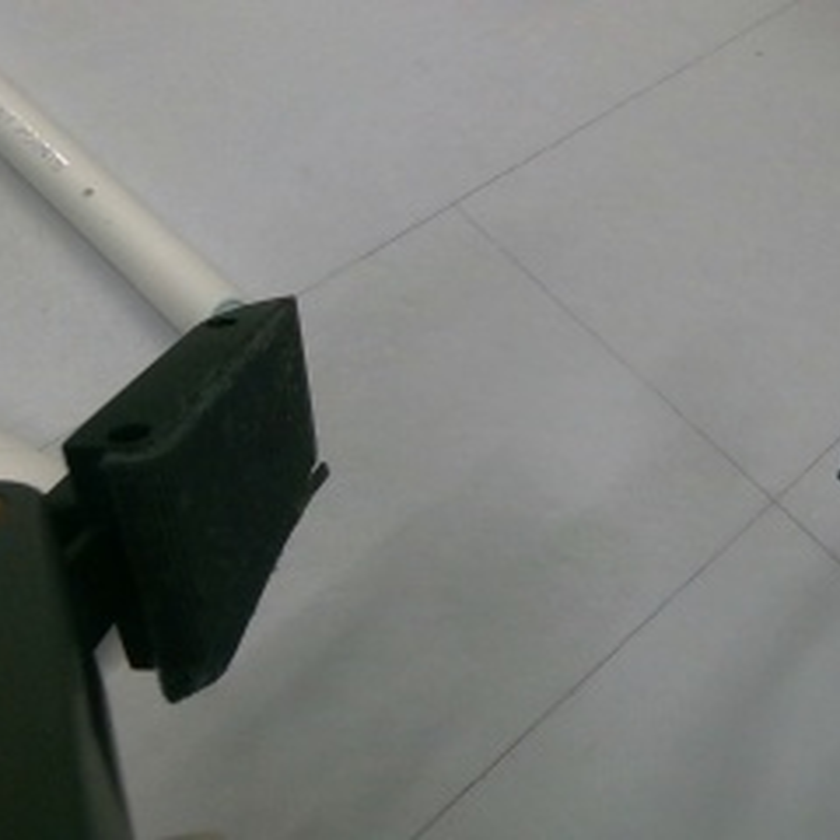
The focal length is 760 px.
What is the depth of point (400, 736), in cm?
11.5
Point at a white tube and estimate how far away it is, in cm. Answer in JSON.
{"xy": [169, 271], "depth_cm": 14.2}
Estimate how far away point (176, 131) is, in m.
0.18
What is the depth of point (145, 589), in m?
0.07
